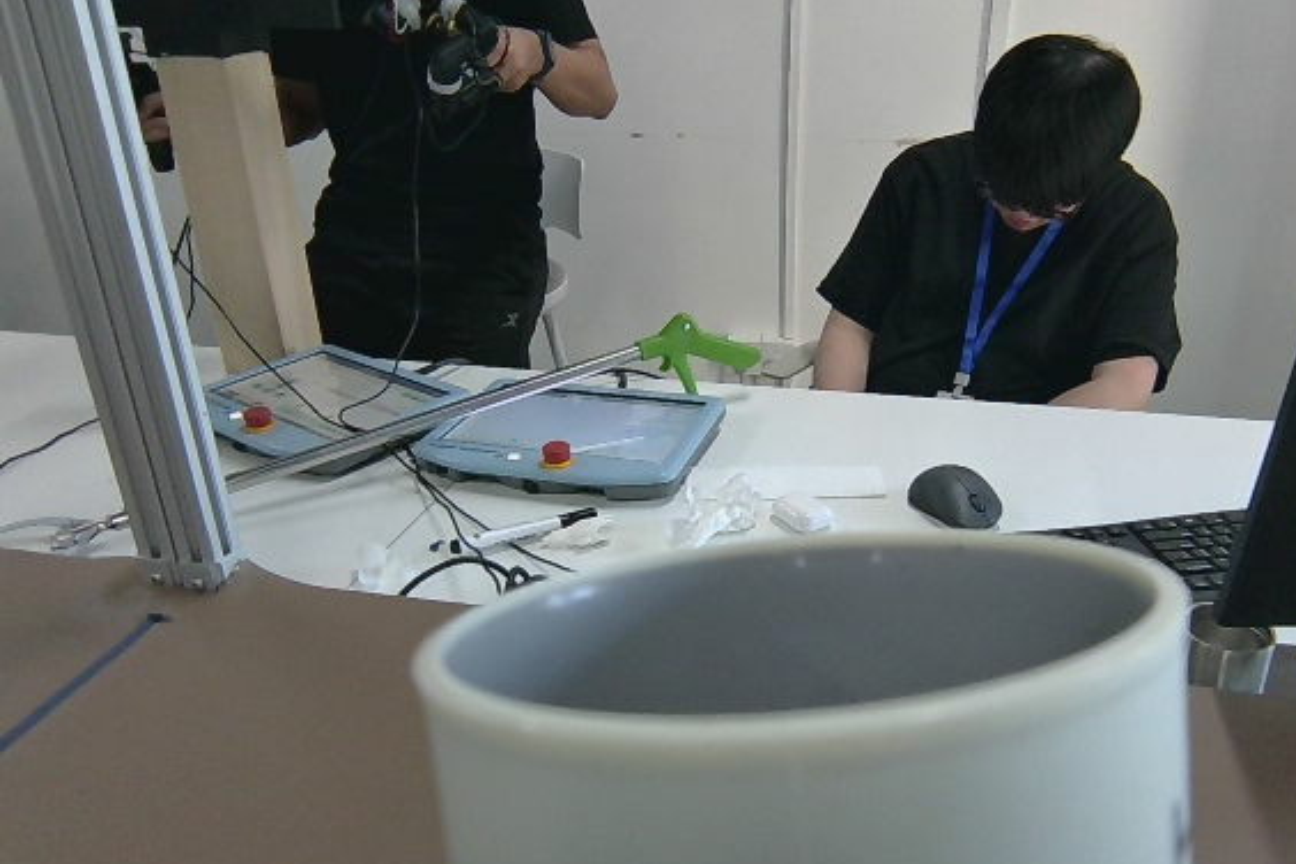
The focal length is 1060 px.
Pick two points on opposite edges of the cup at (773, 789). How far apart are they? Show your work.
Actual size ≈ 8.3 cm
Edge pixels: (440, 789), (1186, 789)
Apparent size = 1186 − 440 = 746 px
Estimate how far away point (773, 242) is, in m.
2.540
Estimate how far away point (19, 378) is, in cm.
142.2
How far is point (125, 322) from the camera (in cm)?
65.1
